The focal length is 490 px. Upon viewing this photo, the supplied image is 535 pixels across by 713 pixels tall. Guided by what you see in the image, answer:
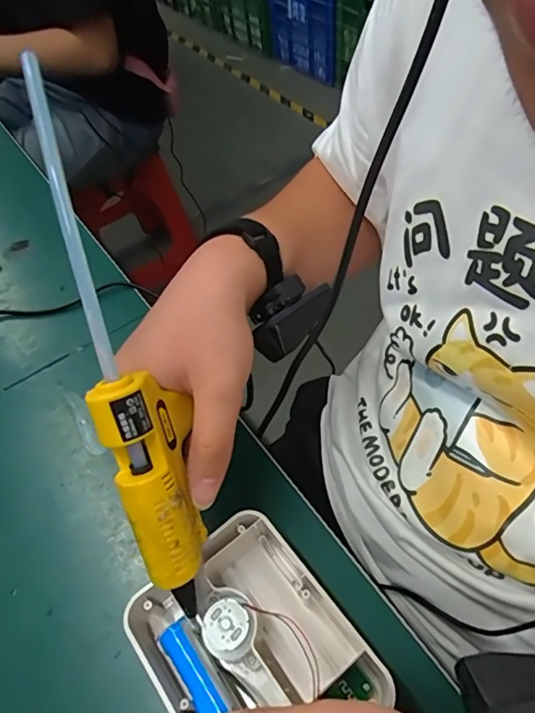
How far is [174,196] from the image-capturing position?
148.7 cm

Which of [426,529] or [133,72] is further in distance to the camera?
[133,72]

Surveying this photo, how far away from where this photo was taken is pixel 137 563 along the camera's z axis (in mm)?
333

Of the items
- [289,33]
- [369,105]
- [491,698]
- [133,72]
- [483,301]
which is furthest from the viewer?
[289,33]

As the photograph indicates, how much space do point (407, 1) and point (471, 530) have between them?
12.45 inches

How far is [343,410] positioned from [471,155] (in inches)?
10.27

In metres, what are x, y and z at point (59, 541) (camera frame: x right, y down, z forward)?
(-0.147, 0.131, 0.347)

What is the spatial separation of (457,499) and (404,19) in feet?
0.961

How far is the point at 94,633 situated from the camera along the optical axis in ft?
1.009

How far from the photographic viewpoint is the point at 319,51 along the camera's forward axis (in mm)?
2193

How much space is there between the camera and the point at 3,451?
0.400 metres

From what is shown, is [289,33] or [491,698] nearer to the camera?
[491,698]

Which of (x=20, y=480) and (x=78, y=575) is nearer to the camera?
(x=78, y=575)

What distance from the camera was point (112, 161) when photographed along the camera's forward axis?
106.0 cm

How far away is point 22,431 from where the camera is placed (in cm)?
41.0

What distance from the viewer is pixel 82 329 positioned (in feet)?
1.515

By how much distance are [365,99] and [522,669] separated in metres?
0.330

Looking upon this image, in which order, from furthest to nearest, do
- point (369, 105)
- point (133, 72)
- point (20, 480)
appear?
point (133, 72)
point (20, 480)
point (369, 105)

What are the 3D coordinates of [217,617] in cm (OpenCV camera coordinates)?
(-2.8, 14.4, 27.2)

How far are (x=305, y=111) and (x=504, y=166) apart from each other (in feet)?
7.128

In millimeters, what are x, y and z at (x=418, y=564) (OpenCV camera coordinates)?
(113, 154, 365)

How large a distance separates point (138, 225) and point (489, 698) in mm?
1678

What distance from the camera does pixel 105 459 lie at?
0.382 metres
